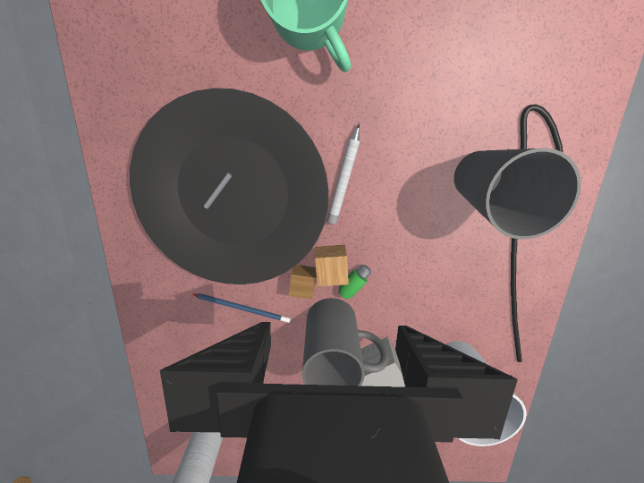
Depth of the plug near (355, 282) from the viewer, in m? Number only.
0.433

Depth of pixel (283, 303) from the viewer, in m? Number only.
0.471

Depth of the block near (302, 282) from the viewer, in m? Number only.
0.423

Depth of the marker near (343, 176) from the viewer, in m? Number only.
0.395

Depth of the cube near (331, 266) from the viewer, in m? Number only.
0.407

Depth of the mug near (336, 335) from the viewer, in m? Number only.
0.387

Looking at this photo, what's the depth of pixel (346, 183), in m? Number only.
0.400

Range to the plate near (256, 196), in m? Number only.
0.413

